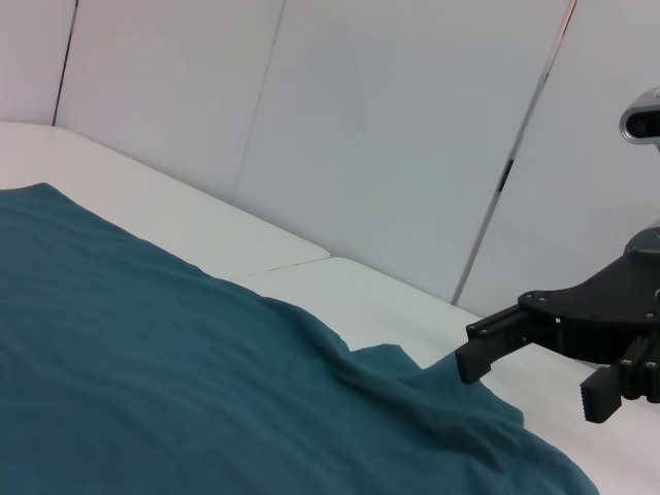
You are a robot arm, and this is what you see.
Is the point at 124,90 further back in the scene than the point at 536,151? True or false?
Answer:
True.
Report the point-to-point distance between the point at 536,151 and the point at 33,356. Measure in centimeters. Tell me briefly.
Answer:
60.6 cm or so.
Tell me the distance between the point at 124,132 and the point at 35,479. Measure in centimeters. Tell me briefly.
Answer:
Looks like 83.8 cm.
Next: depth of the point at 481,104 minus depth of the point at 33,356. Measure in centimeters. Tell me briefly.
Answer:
Roughly 37.6 cm farther from the camera.
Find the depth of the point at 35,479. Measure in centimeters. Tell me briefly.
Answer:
Somewhere near 31.6 cm.
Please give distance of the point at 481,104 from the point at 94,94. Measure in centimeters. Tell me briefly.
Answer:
Estimated: 66.1 cm.
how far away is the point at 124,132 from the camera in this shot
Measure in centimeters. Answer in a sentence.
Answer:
Its depth is about 106.8 cm.
